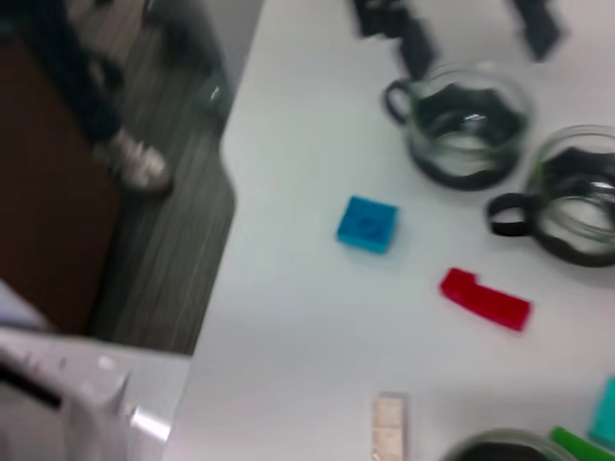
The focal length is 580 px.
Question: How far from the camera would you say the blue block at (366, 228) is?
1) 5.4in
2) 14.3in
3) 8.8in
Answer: 2) 14.3in

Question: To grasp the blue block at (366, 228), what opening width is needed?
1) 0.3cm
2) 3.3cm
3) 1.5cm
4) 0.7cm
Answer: 2) 3.3cm

